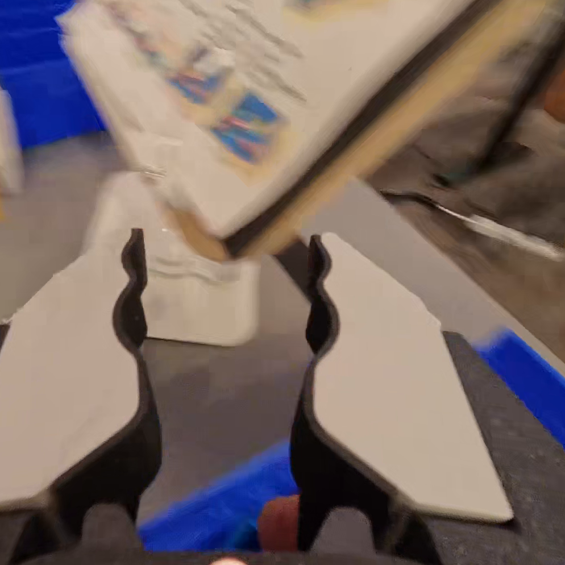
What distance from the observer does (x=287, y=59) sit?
259 millimetres

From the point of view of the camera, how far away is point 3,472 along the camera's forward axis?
0.196 ft

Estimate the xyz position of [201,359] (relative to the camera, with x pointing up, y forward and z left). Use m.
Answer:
(-0.067, 0.392, 0.075)

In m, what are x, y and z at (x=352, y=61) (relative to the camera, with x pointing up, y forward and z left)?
(0.112, 0.236, -0.032)

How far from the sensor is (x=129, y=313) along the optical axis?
0.093 metres

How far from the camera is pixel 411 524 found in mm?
65

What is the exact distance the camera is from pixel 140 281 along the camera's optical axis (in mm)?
114

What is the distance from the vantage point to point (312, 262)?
0.124 m

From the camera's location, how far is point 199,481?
329 mm

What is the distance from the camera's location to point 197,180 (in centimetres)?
25.9

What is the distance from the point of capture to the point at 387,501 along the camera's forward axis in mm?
65
